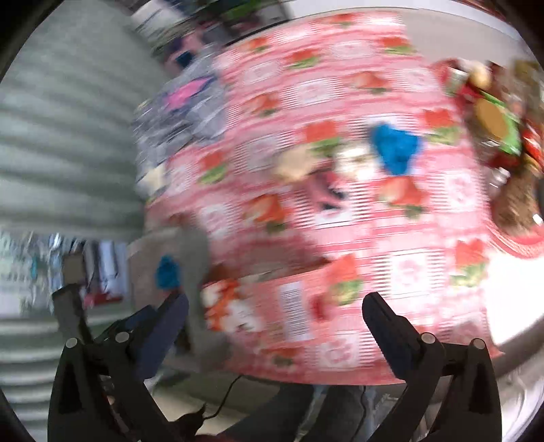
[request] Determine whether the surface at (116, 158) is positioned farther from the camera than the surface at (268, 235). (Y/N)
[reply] Y.
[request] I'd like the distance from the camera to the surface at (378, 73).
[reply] 31.1 centimeters.
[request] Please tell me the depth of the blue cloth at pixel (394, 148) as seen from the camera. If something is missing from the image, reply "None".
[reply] 26.8 centimeters.
